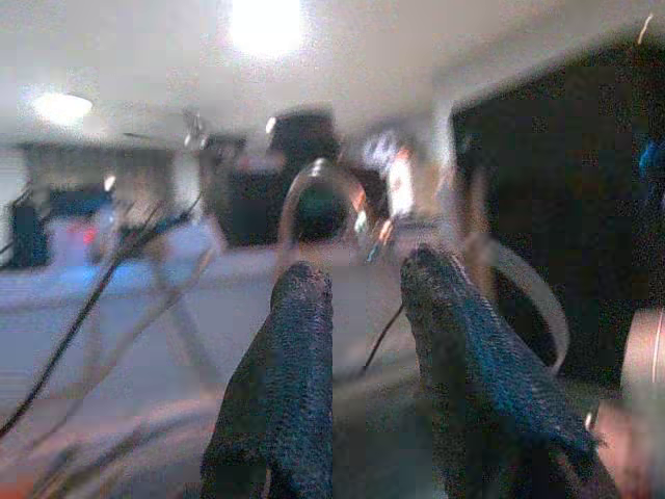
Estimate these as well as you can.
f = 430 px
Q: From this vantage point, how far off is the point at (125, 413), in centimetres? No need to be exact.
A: 51cm.
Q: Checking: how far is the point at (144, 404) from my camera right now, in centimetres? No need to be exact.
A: 52cm.
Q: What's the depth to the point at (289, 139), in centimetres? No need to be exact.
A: 80cm.
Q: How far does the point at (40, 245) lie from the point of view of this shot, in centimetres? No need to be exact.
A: 51cm.
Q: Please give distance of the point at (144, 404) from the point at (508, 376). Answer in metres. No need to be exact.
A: 0.55m.
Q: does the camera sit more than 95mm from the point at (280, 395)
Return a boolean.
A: False
